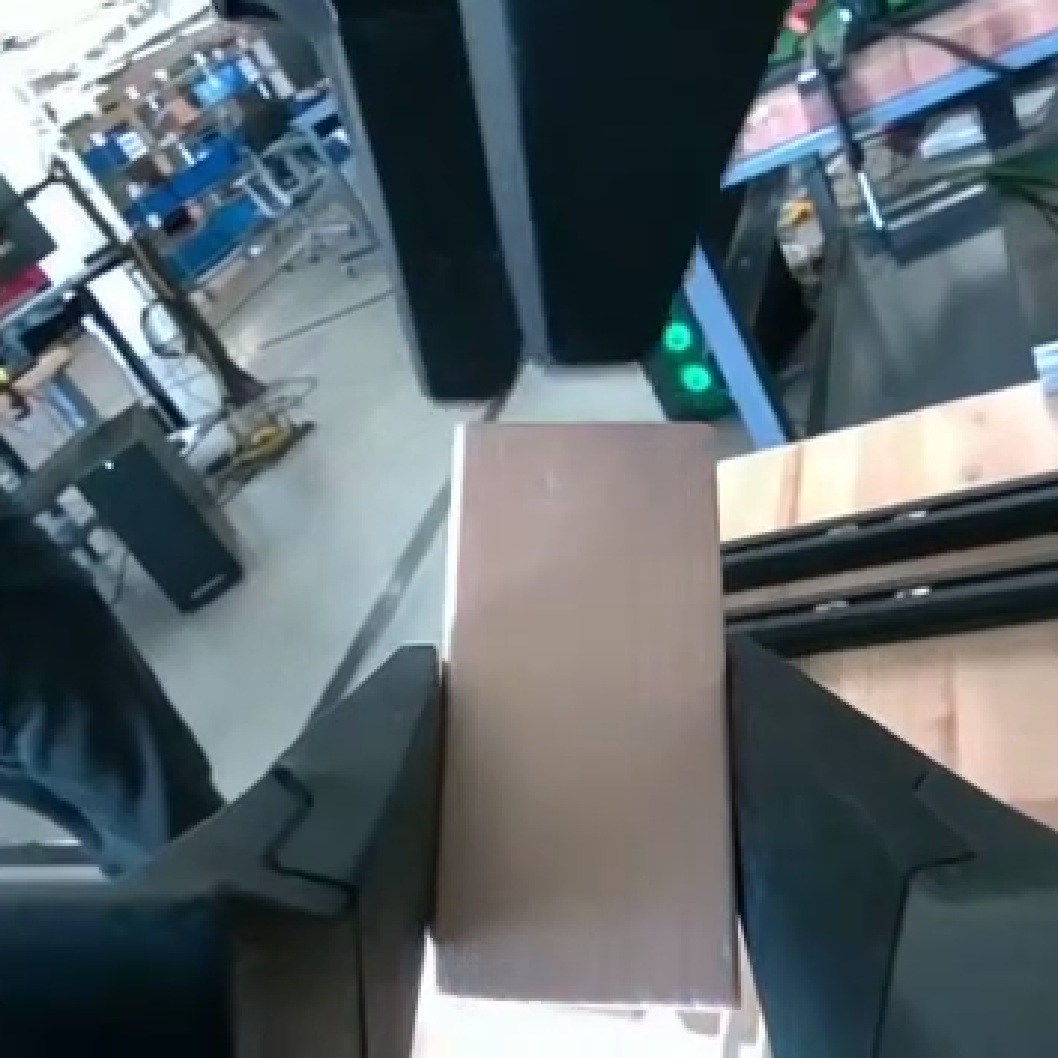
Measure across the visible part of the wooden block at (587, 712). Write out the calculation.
Physical size ≈ 5.8 cm
Edges: (587, 425), (587, 1002)
Size in the image = 1002 - 425 = 577 px
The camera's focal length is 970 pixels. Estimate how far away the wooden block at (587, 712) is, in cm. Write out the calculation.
Depth = focal length * physical size / size in the image = 970 * 5.8 / 577 = 9.8 cm
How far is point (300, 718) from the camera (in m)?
2.363
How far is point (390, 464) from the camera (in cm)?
336.0
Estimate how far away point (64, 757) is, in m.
1.090
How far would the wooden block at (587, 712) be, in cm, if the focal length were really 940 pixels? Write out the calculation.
Depth = focal length * physical size / size in the image = 940 * 5.8 / 577 = 9.4 cm
